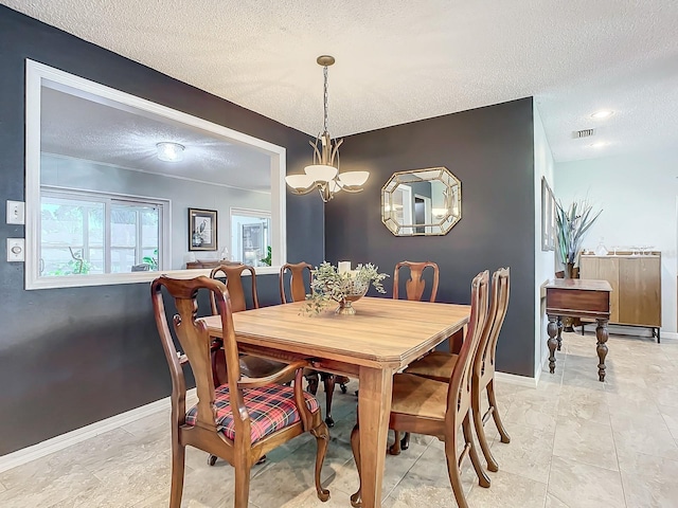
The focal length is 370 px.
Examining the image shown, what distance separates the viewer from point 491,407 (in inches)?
87.4

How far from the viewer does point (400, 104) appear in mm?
3365

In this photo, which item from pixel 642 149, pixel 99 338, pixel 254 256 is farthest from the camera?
pixel 254 256

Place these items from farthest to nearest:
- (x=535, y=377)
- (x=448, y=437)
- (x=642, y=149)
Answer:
(x=642, y=149) → (x=535, y=377) → (x=448, y=437)

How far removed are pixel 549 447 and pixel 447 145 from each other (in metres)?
2.68

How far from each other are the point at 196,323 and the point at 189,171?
5022mm

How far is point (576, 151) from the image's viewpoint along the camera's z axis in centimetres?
485

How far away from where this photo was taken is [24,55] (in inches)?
82.6

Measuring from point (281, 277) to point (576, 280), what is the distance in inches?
126

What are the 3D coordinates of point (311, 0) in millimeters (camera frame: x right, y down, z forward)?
(-144, -1353, 1956)

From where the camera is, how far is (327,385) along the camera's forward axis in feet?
7.72

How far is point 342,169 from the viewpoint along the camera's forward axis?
14.5 feet

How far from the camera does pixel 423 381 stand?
1893mm

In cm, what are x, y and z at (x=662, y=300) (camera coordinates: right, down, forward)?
(414, 59, 469)

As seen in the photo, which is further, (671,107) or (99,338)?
(671,107)

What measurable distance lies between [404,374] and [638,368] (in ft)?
9.74

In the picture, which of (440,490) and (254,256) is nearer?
(440,490)

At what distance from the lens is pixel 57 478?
1889mm

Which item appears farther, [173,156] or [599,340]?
[173,156]

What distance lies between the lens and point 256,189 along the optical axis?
7395mm

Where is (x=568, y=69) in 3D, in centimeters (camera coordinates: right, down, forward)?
(169, -136, 270)

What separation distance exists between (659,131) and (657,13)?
2.64 meters

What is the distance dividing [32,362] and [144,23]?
6.81 ft
